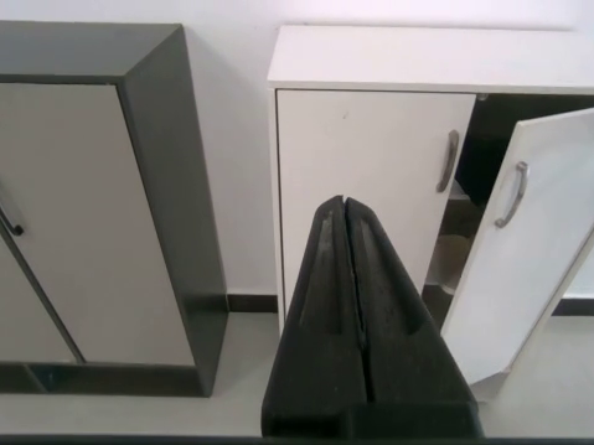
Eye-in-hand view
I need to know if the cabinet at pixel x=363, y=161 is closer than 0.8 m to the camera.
yep

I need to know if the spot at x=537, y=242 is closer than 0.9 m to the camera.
yep

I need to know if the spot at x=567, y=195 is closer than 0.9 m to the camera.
yep

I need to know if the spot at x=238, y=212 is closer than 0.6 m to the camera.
nope

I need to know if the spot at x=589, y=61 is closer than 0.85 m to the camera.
yep

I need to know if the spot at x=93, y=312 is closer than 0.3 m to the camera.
nope

